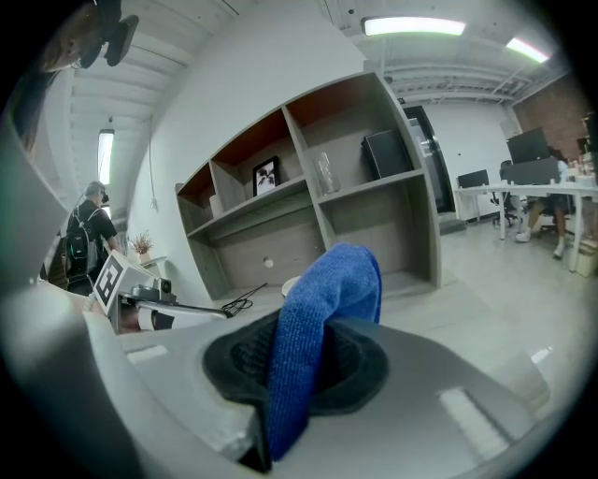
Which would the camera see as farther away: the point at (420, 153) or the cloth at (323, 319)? the point at (420, 153)
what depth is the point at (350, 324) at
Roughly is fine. approximately 0.07 m
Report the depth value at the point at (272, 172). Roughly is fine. approximately 0.46 m
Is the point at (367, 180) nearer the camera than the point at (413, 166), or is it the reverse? the point at (413, 166)
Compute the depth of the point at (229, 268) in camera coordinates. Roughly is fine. approximately 0.69 m
